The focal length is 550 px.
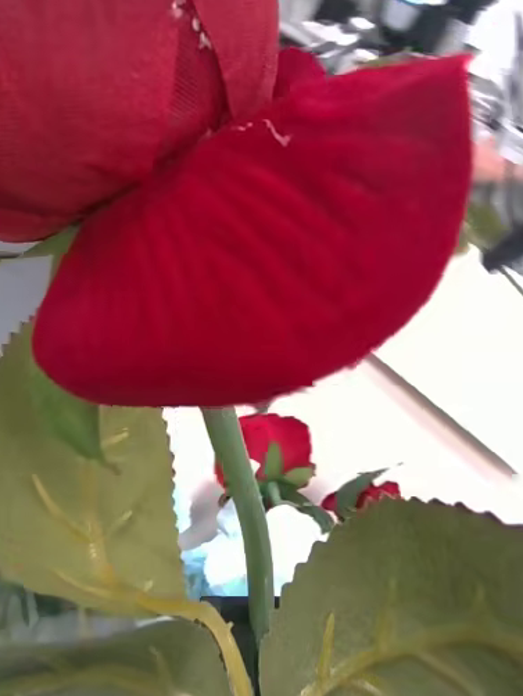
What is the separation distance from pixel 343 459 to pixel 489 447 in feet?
0.595

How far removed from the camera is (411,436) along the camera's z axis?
0.614m

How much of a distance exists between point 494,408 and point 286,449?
1.264 feet

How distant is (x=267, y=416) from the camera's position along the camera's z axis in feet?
1.483

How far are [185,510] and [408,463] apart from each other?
25.6 centimetres

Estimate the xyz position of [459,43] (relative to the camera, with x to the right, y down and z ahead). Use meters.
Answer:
(0.734, -1.130, 1.978)

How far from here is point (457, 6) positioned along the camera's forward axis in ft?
6.396

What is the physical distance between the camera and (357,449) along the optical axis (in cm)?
56.9

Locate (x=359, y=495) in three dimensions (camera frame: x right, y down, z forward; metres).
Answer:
(0.075, 0.113, 0.415)

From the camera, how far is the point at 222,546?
0.334 metres

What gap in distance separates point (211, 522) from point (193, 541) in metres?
0.025

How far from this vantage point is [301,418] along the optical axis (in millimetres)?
578

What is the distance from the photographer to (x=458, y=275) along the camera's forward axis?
841 mm

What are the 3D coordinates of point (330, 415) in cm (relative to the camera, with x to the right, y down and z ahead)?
(7.6, 7.4, 59.7)

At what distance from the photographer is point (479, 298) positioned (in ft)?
2.716

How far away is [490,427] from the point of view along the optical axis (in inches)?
24.19
